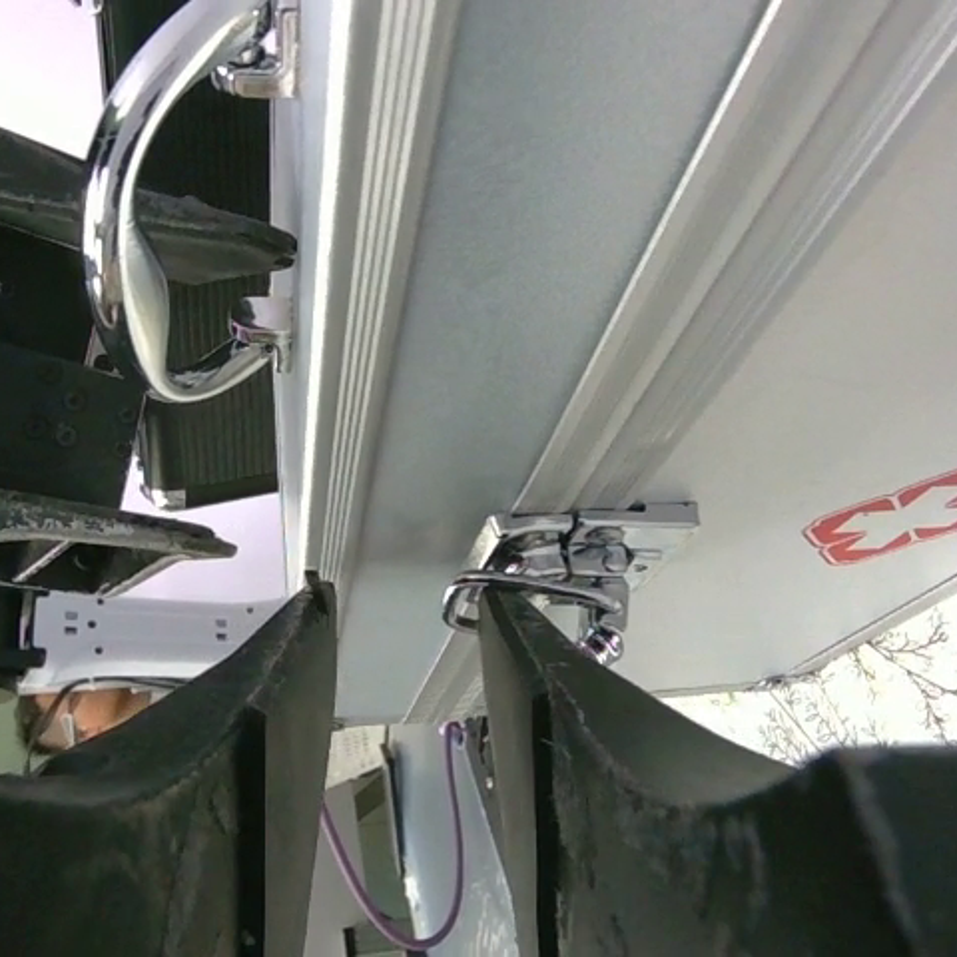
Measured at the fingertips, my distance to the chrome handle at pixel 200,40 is 99 mm.
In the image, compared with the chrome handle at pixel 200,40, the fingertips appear lower.
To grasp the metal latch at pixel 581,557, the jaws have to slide right.
